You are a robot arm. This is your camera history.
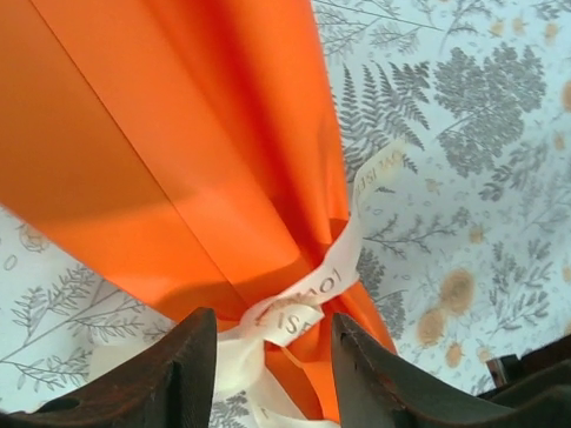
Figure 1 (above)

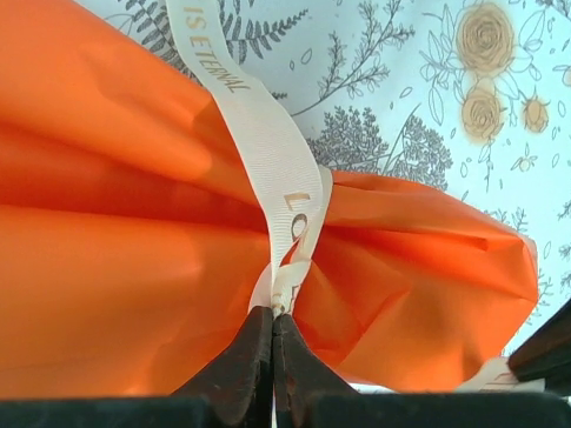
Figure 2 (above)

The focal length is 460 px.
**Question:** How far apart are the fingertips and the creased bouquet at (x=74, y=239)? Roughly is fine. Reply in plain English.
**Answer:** Straight-line range from the fingertips to the creased bouquet at (x=74, y=239): 78 mm.

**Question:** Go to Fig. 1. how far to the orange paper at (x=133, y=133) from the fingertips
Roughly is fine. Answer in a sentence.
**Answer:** Distance from the claw tips to the orange paper at (x=133, y=133) is estimated at 98 mm.

